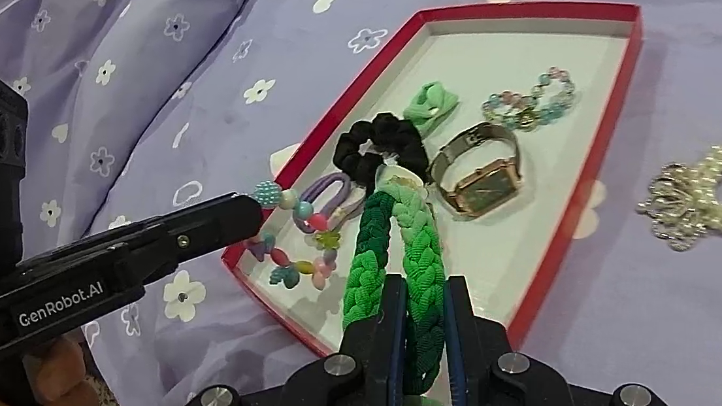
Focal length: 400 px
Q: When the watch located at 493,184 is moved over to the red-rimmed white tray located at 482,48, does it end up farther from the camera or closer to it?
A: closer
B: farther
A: B
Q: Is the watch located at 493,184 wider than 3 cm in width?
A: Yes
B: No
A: A
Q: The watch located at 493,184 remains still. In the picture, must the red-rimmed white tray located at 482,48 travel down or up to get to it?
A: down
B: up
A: A
